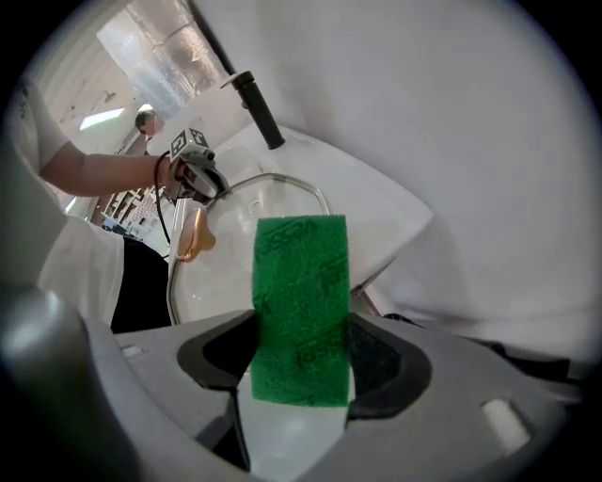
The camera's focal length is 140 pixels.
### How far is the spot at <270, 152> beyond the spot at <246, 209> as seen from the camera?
Approximately 0.062 m

